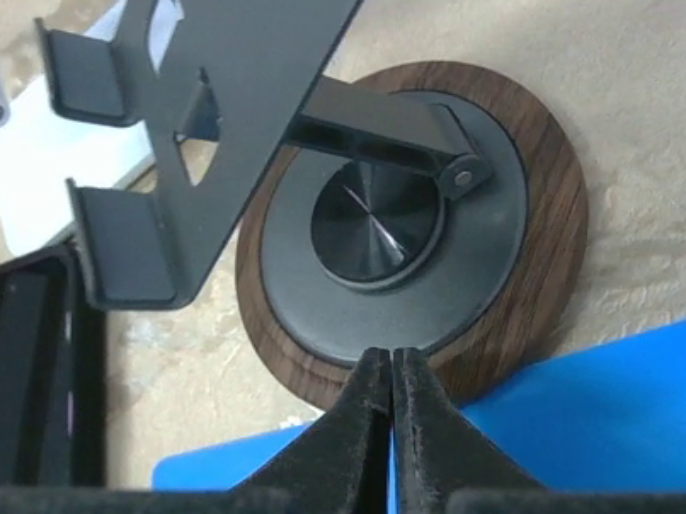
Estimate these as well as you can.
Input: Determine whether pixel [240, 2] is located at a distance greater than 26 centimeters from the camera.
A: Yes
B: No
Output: B: No
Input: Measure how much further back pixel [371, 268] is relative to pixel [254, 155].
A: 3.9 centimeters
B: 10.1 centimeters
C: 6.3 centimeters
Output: C: 6.3 centimeters
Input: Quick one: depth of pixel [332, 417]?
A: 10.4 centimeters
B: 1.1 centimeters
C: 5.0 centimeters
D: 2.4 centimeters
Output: A: 10.4 centimeters
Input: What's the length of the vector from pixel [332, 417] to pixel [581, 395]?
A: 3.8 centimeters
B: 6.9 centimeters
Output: B: 6.9 centimeters
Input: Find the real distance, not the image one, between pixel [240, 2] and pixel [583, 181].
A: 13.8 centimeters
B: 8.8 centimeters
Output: B: 8.8 centimeters
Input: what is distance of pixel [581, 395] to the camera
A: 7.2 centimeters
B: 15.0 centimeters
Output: B: 15.0 centimeters
